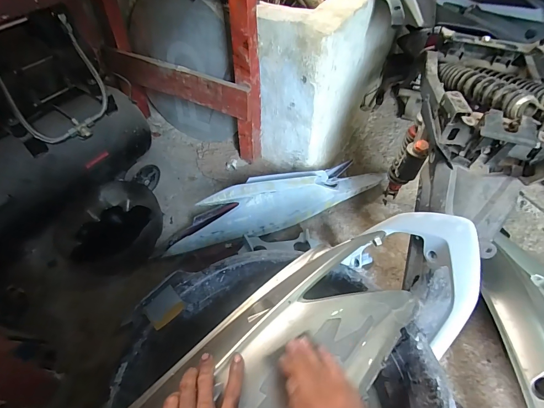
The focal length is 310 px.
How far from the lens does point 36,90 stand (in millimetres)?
655

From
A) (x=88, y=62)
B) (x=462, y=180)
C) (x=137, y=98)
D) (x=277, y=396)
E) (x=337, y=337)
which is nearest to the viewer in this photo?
(x=277, y=396)

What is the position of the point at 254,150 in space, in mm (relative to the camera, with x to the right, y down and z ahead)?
(-55, -164, 952)

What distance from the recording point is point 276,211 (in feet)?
2.75

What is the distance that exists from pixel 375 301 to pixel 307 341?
5.25 inches

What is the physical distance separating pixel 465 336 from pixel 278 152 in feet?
2.25

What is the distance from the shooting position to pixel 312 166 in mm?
976

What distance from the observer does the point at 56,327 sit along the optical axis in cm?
67.4

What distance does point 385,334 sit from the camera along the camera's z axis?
442 millimetres

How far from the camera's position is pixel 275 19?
2.380 feet

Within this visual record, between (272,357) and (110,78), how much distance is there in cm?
105.3

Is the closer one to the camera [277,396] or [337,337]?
[277,396]

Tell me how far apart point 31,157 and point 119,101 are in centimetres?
24.7

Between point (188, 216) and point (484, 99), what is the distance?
2.578 ft

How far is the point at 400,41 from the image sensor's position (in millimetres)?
1262

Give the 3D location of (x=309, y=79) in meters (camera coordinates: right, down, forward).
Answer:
(0.091, -0.305, 0.767)

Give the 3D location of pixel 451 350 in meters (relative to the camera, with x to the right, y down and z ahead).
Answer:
(0.401, 0.329, 0.700)

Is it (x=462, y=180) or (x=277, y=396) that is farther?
(x=462, y=180)

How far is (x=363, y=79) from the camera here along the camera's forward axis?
1.06 metres

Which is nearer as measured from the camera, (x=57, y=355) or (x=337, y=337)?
(x=337, y=337)

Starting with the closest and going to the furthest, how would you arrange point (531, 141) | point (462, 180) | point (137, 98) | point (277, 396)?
point (277, 396) → point (531, 141) → point (462, 180) → point (137, 98)

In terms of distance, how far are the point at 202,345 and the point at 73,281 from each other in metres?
0.57

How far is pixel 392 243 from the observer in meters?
0.88
